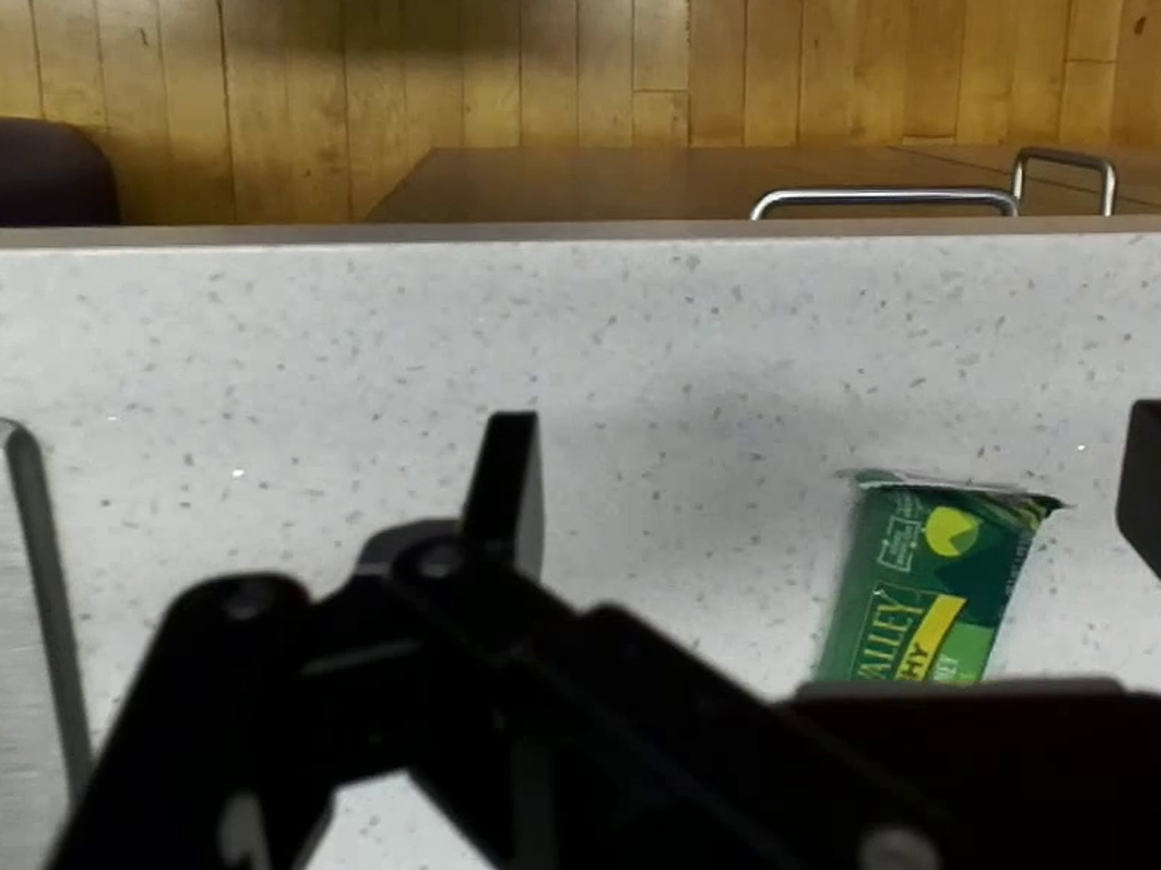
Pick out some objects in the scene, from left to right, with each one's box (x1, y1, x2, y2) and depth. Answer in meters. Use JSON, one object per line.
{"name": "brown drawer", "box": [368, 147, 1100, 222], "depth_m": 0.905}
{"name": "green granola bar", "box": [816, 470, 1062, 683], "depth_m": 0.286}

